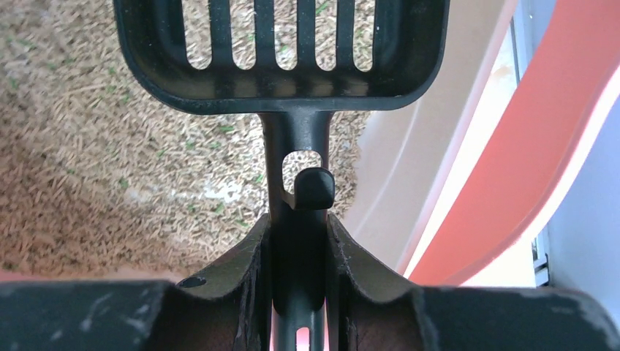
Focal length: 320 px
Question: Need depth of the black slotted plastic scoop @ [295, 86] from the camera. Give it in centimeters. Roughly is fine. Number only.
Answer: 11

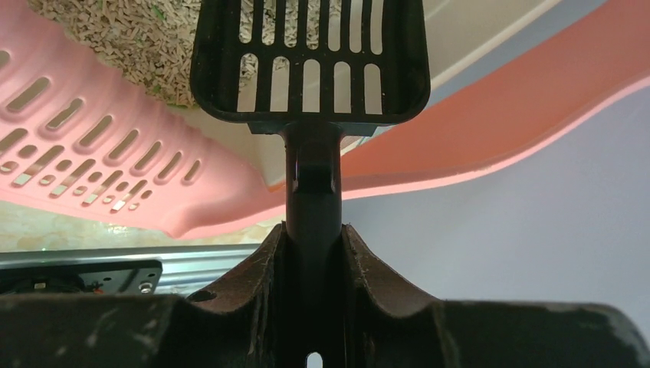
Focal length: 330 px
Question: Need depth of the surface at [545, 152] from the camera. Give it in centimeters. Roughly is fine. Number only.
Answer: 26

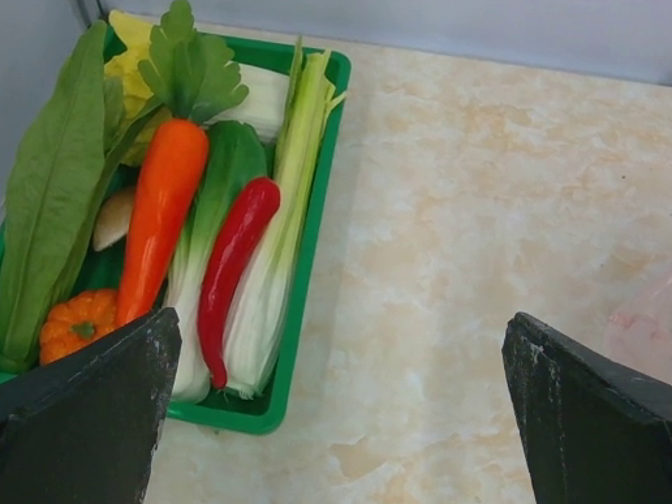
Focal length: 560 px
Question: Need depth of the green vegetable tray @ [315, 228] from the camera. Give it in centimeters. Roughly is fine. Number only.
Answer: 46

